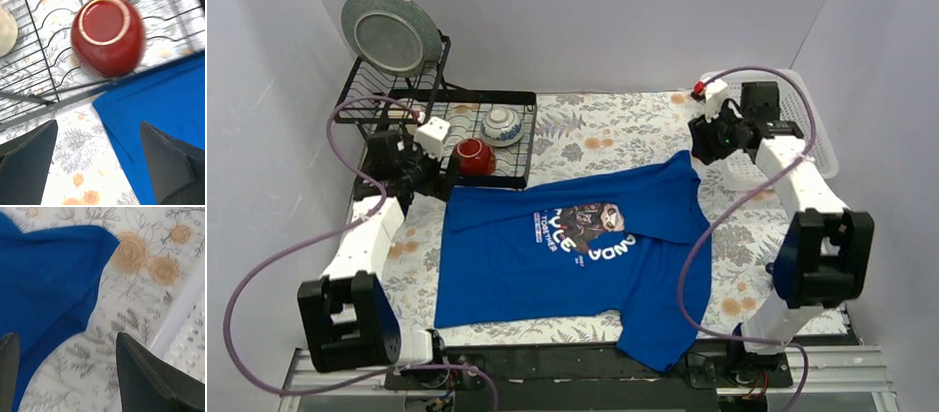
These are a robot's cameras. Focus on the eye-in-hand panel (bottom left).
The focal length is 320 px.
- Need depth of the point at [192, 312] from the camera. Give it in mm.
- 319 mm
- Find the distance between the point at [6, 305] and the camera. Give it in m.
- 0.267 m
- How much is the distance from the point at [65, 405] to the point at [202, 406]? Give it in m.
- 0.250 m
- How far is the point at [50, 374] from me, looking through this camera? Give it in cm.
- 29.6 cm
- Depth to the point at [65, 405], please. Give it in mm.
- 302 mm
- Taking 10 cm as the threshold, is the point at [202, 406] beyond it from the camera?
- no
